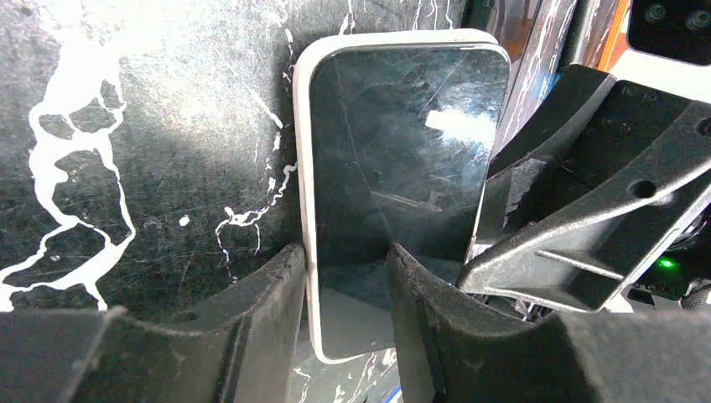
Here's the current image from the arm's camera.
| closer one (the surface at column 320, row 51, the surface at column 386, row 236) | the surface at column 320, row 51 |
| estimated depth of the phone case near column 300, row 151 | 0.118 metres |
| deeper object, the surface at column 601, row 288 vs the surface at column 272, row 58 | the surface at column 601, row 288 |
| range the phone case near column 300, row 151 to the surface at column 386, row 236 | 0.052 metres |
| larger camera distance the surface at column 279, row 97 or the surface at column 485, row 222 | the surface at column 485, row 222 |
